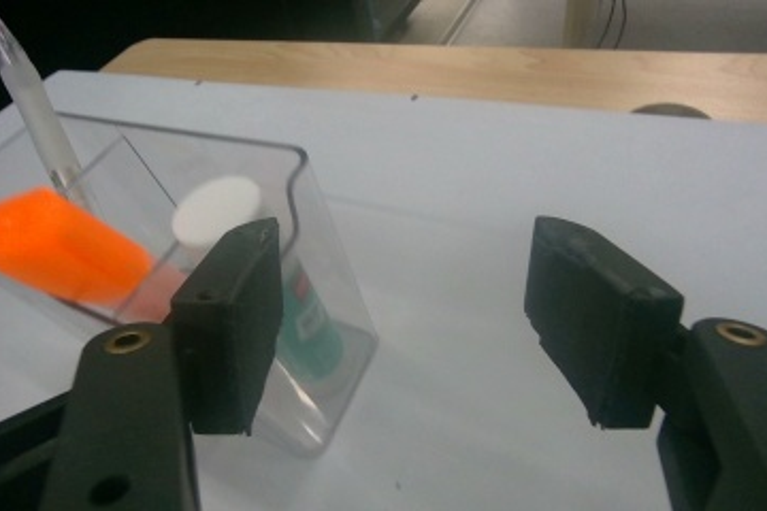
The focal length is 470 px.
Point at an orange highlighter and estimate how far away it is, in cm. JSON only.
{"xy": [33, 237], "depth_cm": 10.8}
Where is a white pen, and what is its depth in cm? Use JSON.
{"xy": [20, 75], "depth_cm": 16.6}
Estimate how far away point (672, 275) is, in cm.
19.3
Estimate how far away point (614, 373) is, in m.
0.077
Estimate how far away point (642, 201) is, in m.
0.220
